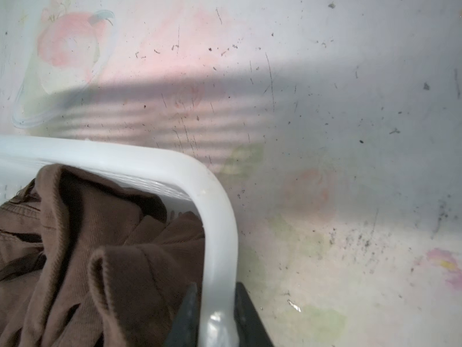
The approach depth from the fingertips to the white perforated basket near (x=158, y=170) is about 3.2 cm.
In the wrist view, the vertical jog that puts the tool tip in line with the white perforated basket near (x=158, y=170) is 4.6 cm up.
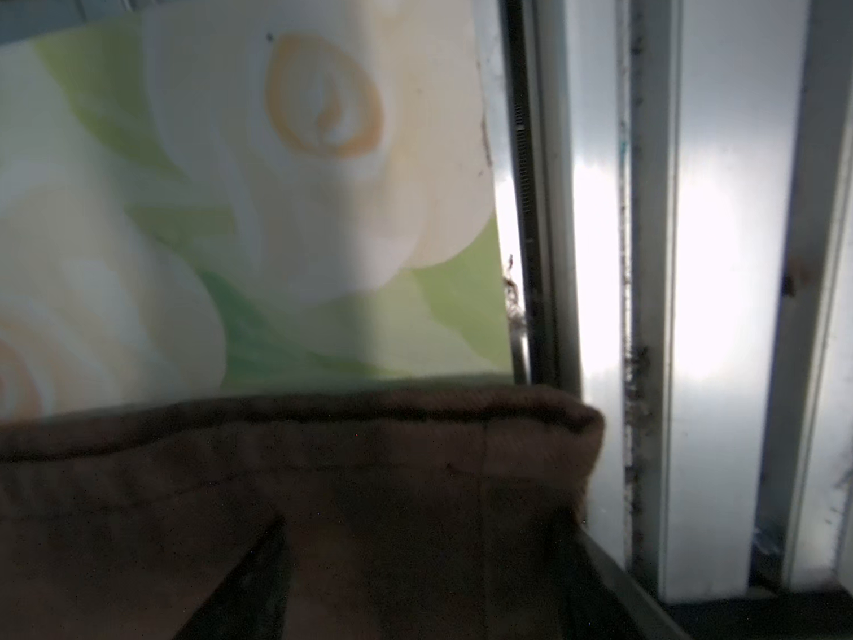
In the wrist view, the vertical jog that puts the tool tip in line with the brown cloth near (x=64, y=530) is 0.3 cm up.
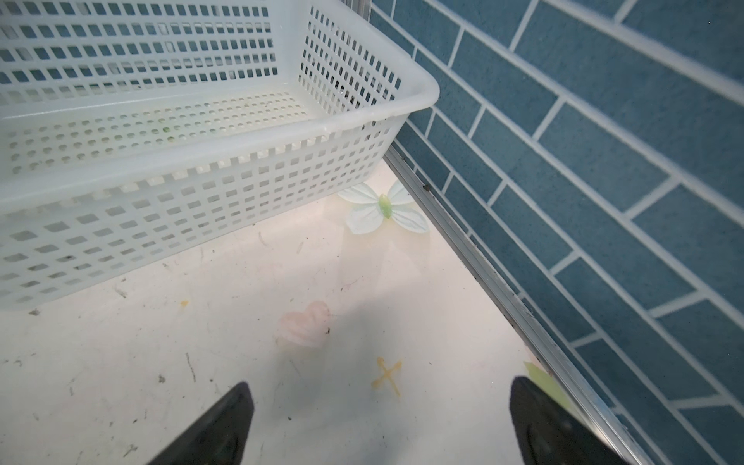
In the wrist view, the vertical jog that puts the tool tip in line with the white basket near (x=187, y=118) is 7.3 cm up.
